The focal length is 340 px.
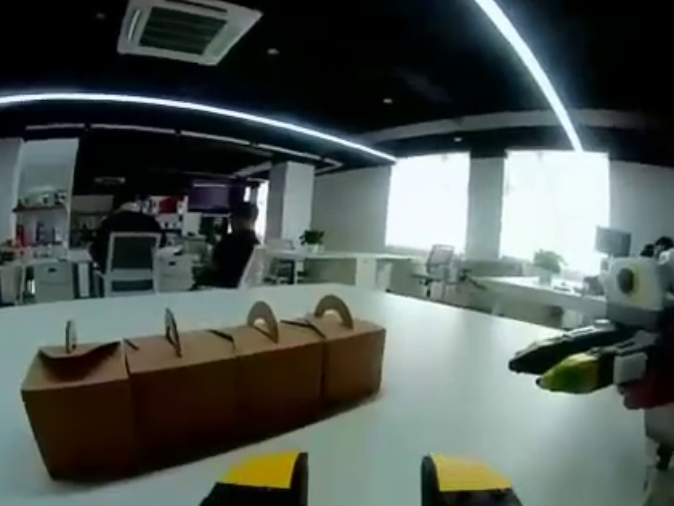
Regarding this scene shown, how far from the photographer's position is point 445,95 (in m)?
3.428

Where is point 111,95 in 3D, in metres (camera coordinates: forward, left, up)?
(2.824, 2.461, 1.817)

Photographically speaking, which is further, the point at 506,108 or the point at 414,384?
the point at 506,108

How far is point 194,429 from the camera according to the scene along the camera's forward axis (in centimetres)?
25.3

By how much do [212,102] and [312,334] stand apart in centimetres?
405.6

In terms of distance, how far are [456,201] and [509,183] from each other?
88.3 cm

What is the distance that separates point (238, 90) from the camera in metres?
3.404

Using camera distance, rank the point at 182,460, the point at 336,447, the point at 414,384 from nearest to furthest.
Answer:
the point at 182,460 < the point at 336,447 < the point at 414,384

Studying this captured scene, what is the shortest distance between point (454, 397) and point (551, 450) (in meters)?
0.155

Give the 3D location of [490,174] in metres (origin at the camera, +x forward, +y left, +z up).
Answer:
(4.522, -2.203, 1.208)

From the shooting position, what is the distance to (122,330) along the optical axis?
0.576m

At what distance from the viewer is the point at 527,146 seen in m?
4.083

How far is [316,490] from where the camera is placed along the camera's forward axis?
0.700 feet

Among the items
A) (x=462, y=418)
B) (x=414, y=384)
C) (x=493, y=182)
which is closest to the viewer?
(x=462, y=418)

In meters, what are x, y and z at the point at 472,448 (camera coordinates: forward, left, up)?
(0.270, -0.132, -0.187)

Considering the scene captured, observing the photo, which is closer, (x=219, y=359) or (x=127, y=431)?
(x=127, y=431)

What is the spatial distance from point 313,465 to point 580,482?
0.246 meters

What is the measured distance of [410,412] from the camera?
13.89 inches

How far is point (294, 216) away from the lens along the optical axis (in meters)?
6.121

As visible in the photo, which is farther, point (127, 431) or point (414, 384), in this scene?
point (414, 384)

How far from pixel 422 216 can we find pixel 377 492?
17.452ft

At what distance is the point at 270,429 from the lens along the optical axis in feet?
0.984

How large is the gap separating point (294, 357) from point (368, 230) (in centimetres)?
568.4
